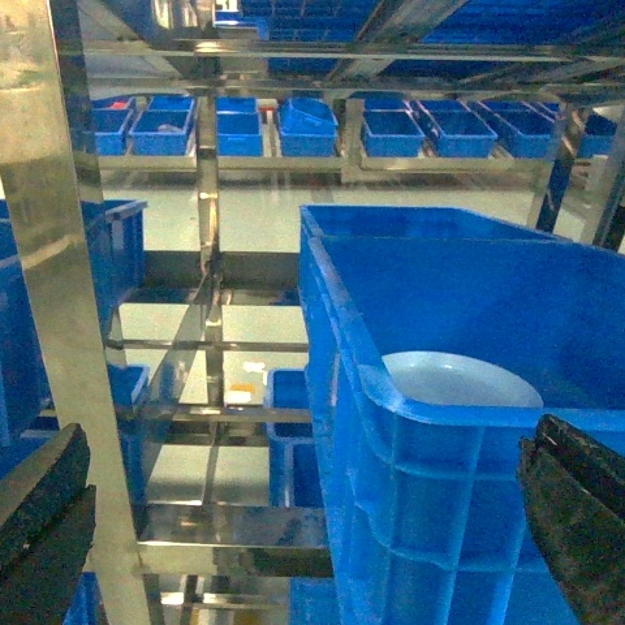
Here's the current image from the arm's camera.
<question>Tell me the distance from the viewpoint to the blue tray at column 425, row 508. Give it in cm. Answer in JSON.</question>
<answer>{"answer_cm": 23.5}</answer>
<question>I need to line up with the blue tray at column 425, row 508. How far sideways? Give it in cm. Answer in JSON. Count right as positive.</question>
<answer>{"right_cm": 6.3}</answer>
